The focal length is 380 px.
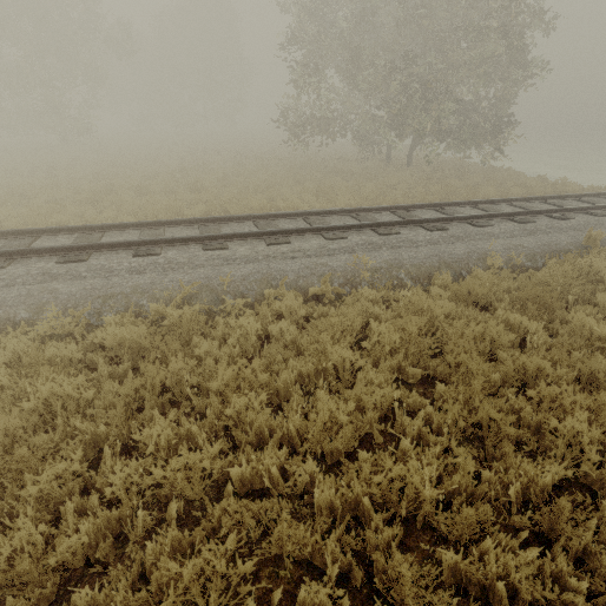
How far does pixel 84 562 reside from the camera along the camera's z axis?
321 centimetres

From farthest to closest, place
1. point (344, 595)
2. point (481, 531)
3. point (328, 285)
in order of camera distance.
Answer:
point (328, 285), point (481, 531), point (344, 595)

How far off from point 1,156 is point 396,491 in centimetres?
3091

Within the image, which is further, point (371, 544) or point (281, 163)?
point (281, 163)

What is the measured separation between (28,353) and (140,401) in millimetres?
1692

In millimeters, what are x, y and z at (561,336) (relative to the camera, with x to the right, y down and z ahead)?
(4293, 558, 6133)

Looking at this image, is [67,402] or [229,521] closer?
[229,521]

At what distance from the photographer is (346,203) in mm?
13894

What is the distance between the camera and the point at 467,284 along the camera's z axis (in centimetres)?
666

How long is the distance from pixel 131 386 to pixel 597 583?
496cm

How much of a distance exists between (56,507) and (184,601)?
1.64 m

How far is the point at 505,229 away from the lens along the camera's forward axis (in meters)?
9.78

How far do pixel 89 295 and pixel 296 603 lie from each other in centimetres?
583

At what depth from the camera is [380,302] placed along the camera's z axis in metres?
7.01

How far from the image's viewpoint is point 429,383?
528 centimetres

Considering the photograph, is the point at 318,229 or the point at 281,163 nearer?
the point at 318,229

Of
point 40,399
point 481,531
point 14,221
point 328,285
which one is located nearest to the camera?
point 481,531

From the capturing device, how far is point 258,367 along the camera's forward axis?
4.89 m

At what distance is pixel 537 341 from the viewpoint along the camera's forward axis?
578cm

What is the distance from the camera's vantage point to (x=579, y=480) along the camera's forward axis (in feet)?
12.6

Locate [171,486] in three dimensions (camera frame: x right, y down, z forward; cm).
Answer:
(-129, 180, 372)
